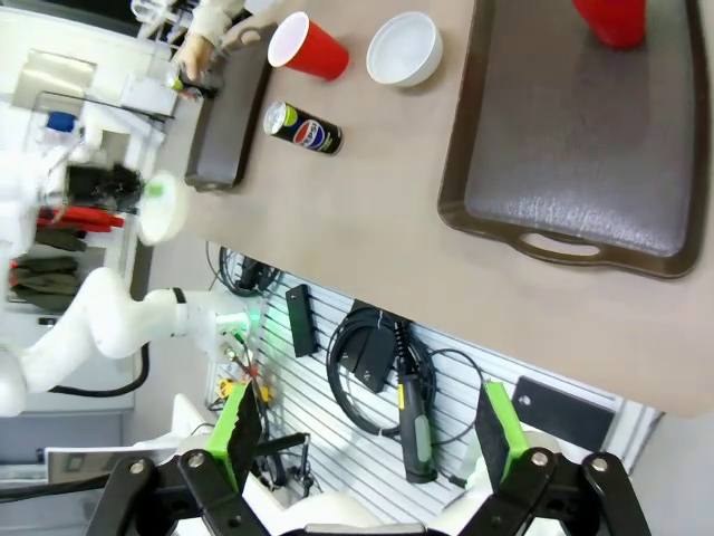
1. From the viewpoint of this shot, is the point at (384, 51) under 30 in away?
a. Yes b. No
a
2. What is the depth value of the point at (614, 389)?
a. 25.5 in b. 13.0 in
b
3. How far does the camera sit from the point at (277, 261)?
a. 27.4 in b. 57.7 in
a
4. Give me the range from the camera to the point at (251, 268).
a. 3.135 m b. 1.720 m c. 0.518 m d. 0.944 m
d
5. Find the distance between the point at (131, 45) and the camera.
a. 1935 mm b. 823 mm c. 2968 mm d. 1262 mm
c
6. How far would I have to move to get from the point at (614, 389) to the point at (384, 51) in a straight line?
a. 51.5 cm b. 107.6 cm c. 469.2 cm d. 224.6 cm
a
